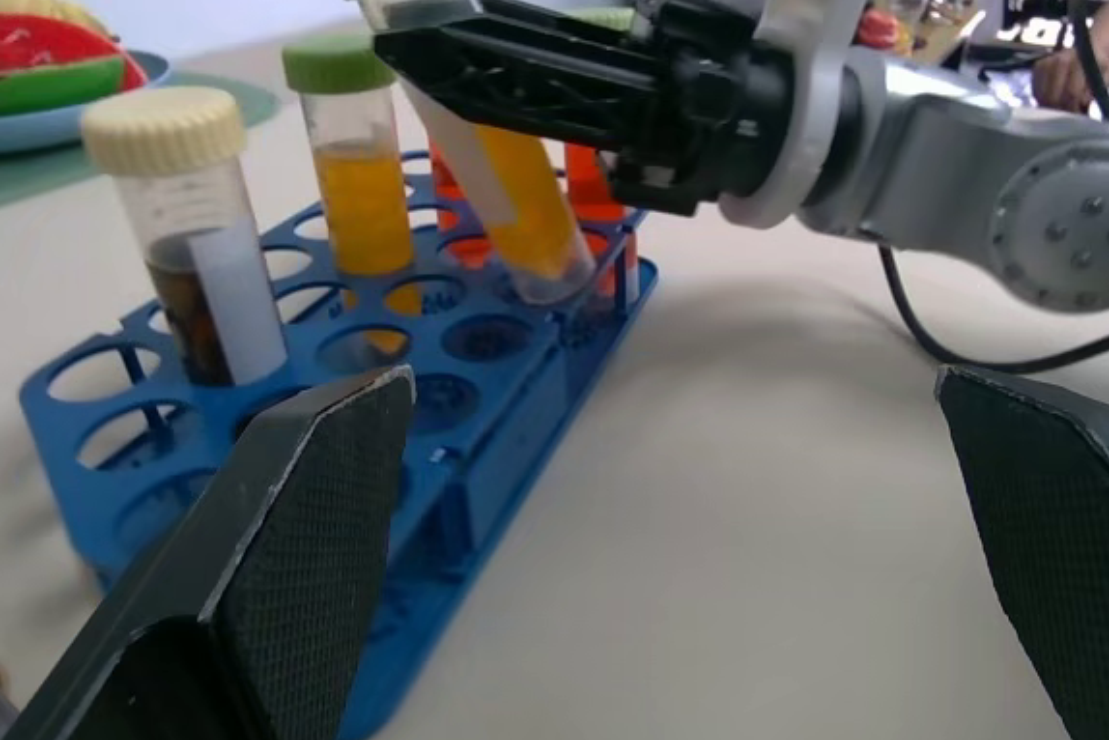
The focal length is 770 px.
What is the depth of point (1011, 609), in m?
0.086
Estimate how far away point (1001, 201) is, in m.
0.233
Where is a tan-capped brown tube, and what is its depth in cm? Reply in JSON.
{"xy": [165, 234], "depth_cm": 18.4}
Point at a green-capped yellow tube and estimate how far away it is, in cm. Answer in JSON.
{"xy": [358, 176], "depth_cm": 24.8}
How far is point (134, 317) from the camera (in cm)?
23.2
